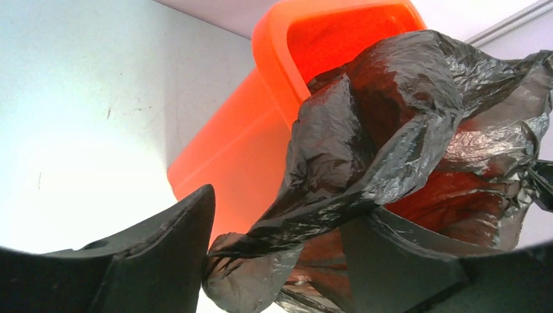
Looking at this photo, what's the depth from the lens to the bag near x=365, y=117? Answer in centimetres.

Looks like 14.3 centimetres.

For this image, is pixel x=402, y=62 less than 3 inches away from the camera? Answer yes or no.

No.

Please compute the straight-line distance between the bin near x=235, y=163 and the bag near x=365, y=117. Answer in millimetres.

About 180 millimetres, straight-line.

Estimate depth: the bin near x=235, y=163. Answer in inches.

Estimated at 11.7 inches.

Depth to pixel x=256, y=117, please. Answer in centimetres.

Depth: 25.4 centimetres.

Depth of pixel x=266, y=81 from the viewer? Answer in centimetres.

19.8 centimetres from the camera.

